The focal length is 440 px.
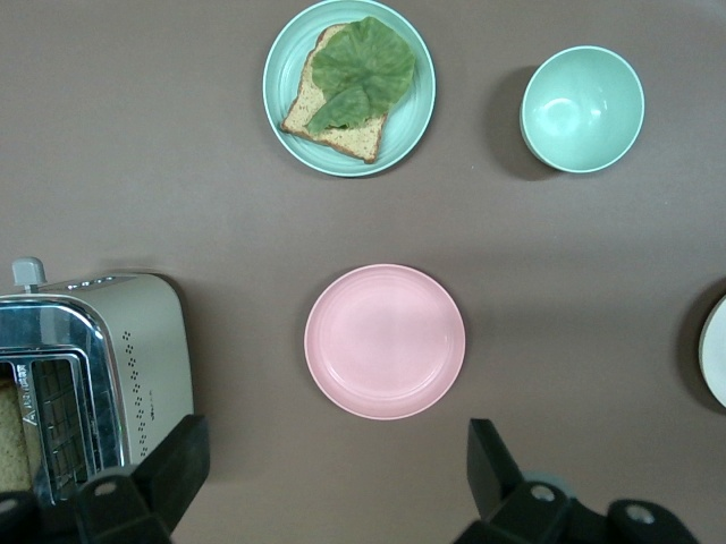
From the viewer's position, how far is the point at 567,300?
55.7cm

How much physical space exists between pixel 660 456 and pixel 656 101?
0.459 metres

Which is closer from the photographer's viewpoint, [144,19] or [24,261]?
[24,261]

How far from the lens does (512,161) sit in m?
0.534

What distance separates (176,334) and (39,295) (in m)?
0.154

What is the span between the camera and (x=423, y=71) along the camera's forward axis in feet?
1.651

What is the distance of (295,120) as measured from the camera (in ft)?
1.644

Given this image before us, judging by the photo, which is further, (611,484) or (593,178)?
(611,484)

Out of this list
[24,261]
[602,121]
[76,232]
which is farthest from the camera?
[76,232]

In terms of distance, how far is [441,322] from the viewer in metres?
0.556

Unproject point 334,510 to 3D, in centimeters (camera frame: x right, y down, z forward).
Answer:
(-4.4, 31.8, 59.4)

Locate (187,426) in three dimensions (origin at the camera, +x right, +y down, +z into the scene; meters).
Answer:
(-0.057, 0.048, 0.140)

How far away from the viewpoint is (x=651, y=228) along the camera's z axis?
1.790ft

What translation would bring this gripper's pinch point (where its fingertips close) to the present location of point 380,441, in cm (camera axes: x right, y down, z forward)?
(2.9, 15.6, 41.8)

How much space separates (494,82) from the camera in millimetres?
522

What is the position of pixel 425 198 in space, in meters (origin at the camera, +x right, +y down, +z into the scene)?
(0.073, -0.096, 0.539)

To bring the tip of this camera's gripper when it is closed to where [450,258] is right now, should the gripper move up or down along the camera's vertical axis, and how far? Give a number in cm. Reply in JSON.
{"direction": "up", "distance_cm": 8.5}

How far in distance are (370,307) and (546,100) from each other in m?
0.322

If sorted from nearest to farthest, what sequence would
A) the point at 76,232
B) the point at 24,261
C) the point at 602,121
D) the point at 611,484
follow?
the point at 24,261, the point at 602,121, the point at 76,232, the point at 611,484

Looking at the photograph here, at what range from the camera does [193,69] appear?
51.7 cm

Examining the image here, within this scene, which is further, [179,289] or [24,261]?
[179,289]

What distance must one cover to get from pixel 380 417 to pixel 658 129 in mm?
492

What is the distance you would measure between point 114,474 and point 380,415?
18.33 inches

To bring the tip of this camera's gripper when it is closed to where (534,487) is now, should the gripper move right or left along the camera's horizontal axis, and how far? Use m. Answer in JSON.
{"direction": "right", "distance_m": 0.053}

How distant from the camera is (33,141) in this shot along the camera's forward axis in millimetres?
527

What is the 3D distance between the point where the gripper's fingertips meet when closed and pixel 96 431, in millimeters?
335

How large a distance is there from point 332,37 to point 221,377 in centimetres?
43.4
